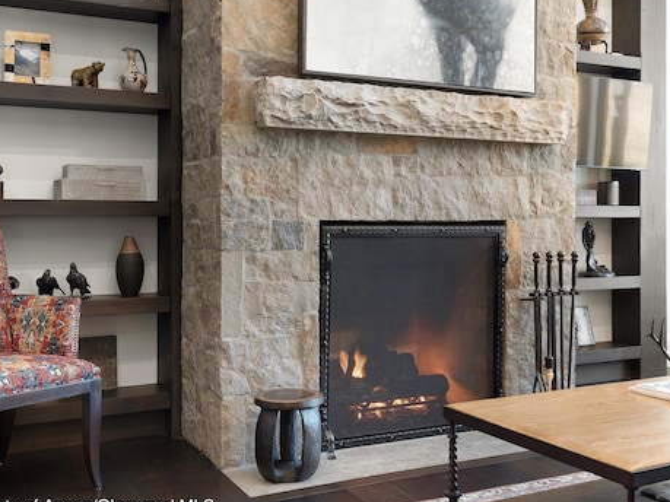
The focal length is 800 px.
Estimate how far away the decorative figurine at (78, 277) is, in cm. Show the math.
Edges: (71, 262), (82, 297)
True size ≈ 16.3 cm
Size in pixels = √((82 - 71)² + (297 - 262)²) = 37 px
Depth = focal length · true size / size in pixels = 800 · 16.3 / 37 = 352.4 cm
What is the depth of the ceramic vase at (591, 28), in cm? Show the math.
Edges: (590, 11), (590, 49)
True size ≈ 21.7 cm
Size in pixels = 49 - 11 = 38 px
Depth = focal length · true size / size in pixels = 800 · 21.7 / 38 = 456.8 cm
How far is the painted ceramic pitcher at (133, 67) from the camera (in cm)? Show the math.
Edges: (137, 48), (132, 91)
True size ≈ 19.4 cm
Size in pixels = √((137 - 132)² + (91 - 48)²) = 43 px
Depth = focal length · true size / size in pixels = 800 · 19.4 / 43 = 360.9 cm
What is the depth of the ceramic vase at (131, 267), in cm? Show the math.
Edges: (129, 236), (129, 297)
True size ≈ 27.4 cm
Size in pixels = 297 - 236 = 61 px
Depth = focal length · true size / size in pixels = 800 · 27.4 / 61 = 359.3 cm
